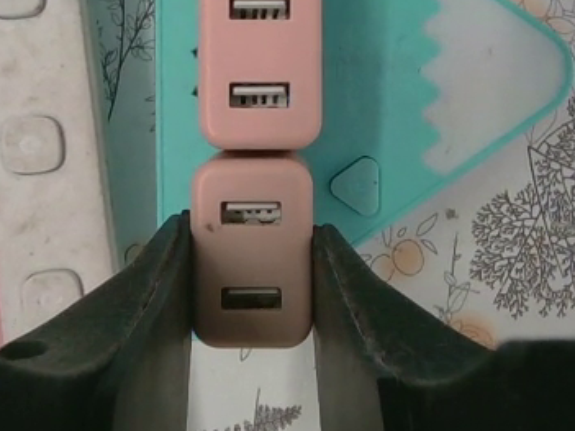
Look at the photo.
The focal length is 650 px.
Would shifting the gripper to the left, as the camera sees it, shrink its sideways misalignment with the teal power strip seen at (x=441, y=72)? Answer: no
Panning which way, left or right, would carry the teal power strip out of view before it ever reaches the centre? Answer: left
